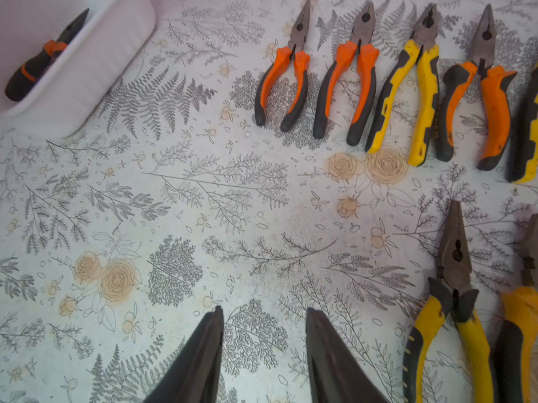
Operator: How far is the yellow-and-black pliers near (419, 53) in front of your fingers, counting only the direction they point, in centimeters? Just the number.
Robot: 21.0
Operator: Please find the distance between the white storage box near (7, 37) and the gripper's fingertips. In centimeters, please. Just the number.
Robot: 43.7
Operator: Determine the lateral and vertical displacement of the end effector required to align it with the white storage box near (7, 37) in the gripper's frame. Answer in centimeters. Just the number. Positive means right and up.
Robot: (-31.9, 12.9)
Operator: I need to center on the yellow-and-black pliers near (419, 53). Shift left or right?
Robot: right
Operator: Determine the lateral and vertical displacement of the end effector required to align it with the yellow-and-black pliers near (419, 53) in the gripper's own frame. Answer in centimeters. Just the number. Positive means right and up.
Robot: (16.2, 10.7)
